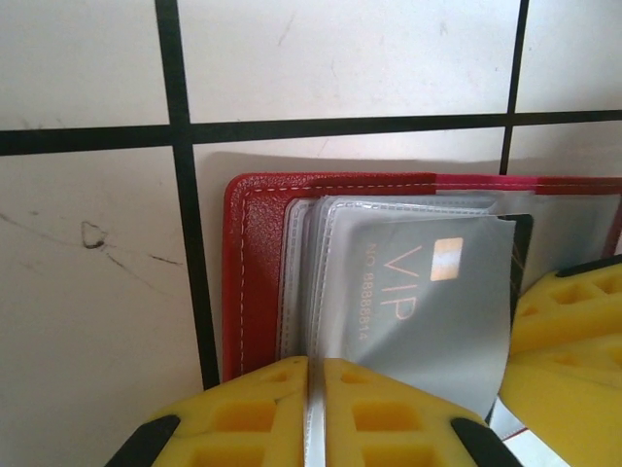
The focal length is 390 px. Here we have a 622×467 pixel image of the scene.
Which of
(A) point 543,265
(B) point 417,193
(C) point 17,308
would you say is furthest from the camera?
(A) point 543,265

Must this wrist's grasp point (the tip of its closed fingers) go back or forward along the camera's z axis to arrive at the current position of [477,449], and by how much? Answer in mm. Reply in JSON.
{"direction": "back", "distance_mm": 39}

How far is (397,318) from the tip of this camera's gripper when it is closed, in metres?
0.025

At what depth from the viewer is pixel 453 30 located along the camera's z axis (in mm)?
100

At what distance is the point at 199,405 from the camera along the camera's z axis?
0.221 ft

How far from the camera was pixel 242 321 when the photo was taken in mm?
85

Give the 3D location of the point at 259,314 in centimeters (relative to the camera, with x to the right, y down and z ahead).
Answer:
(-1.1, 1.8, 8.7)

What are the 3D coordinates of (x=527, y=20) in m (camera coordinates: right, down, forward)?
(0.064, -0.063, 0.112)

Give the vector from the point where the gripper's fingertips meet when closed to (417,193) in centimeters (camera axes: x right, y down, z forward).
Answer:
(2.7, -4.5, 0.6)

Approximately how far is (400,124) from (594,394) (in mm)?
78

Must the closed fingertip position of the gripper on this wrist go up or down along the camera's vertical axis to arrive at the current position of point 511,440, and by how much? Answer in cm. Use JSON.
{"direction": "down", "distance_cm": 6.0}

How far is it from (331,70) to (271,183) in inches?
1.16

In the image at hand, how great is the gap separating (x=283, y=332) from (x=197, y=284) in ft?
0.075

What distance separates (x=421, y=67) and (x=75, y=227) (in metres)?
0.087

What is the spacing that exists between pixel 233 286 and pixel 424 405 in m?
0.044

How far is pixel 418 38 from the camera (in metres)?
0.095

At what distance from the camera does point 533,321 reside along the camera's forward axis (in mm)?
113

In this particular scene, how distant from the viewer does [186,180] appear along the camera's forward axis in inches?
3.03

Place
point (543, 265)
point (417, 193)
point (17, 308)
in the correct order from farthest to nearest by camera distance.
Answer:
point (543, 265) > point (417, 193) > point (17, 308)

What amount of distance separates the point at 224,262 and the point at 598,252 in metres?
0.149

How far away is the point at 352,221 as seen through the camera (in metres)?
0.084

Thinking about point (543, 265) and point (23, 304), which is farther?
point (543, 265)

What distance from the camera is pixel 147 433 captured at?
0.193 feet

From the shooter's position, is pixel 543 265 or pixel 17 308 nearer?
pixel 17 308

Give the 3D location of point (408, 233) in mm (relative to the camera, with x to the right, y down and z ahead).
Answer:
(24, 0, 91)

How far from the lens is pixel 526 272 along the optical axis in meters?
0.132
